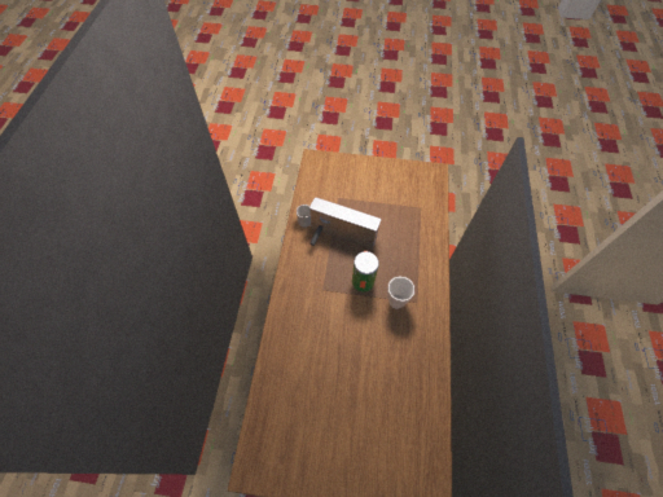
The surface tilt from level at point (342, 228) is 90°.
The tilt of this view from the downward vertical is 29°.
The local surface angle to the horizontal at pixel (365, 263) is 1°.
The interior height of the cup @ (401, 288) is 3.4 inches.
